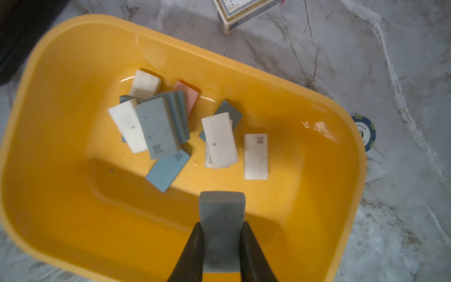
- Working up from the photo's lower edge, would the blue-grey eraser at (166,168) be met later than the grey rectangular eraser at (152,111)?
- No
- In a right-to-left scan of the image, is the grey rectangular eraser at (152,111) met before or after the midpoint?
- After
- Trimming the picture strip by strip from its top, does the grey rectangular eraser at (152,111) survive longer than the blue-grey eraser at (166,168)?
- No
